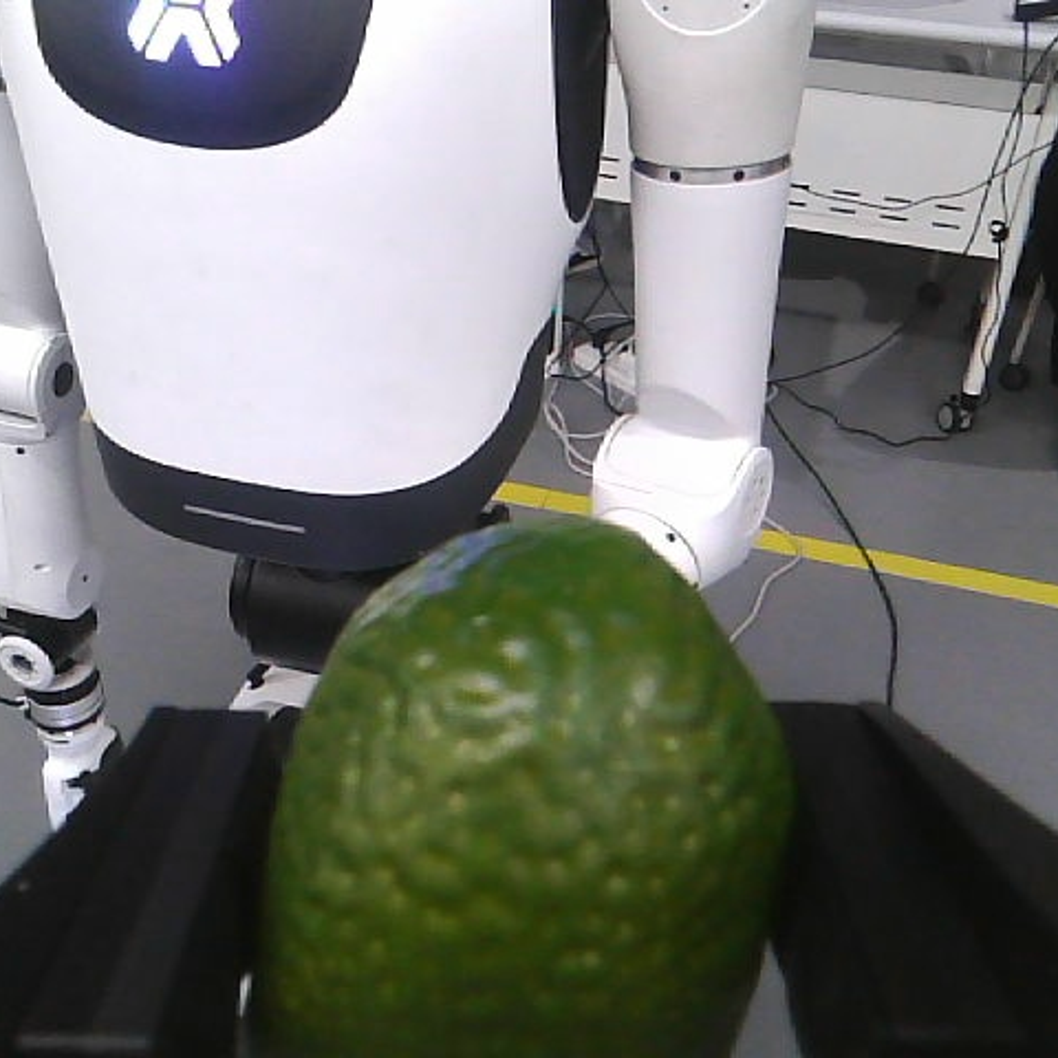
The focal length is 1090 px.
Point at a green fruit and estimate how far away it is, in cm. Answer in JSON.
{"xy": [532, 816], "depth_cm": 8.8}
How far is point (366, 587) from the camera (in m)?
0.750
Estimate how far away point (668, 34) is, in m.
0.507
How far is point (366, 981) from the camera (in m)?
0.091
